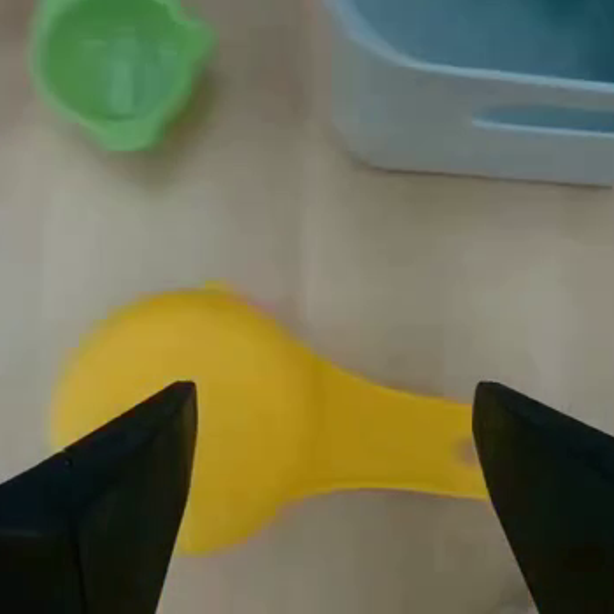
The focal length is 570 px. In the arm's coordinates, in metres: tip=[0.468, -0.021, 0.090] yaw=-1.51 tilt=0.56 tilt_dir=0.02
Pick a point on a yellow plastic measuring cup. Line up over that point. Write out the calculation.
Yellow plastic measuring cup: pixel (335, 444)
Spot straight below the gripper: (314, 409)
Offset right in the picture ≈ 0.009 m
Offset up in the picture ≈ -0.011 m
Picture right, in the arm's axes = (cos(yaw), sin(yaw)) = (cos(-1.51), sin(-1.51)) = (0.061, -0.998)
Picture up, in the arm's axes = (-sin(yaw), cos(yaw)) = (0.998, 0.061)
Move = offset right × picture right + offset up × picture up = 0.009 × (0.061, -0.998) + (-0.011) × (0.998, 0.061) = (-0.010, -0.010) m
Target = tip + move = (0.468, -0.021) + (-0.010, -0.010) = (0.458, -0.031) m
Distance to move = √((-0.010)² + (-0.010)²) = 0.014 m
Lined up before moving (within 0.02 m)? 0.014 < 0.02, so yes
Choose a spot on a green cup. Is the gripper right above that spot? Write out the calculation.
Green cup: pixel (121, 46)
Spot straight below the gripper: (314, 409)
Offset right in the picture ≈ -0.065 m
Offset up in the picture ≈ 0.128 m
Picture right, in the arm's axes = (cos(yaw), sin(yaw)) = (cos(-1.51), sin(-1.51)) = (0.061, -0.998)
Picture up, in the arm's axes = (-sin(yaw), cos(yaw)) = (0.998, 0.061)
Move = offset right × picture right + offset up × picture up = -0.065 × (0.061, -0.998) + 0.128 × (0.998, 0.061) = (0.124, 0.073) m
Target = tip + move = (0.468, -0.021) + (0.124, 0.073) = (0.592, 0.052) m
Distance to move = √(0.124² + 0.073²) = 0.144 m
Lined up (within 0.02 m)? 0.144 ≥ 0.02, so no
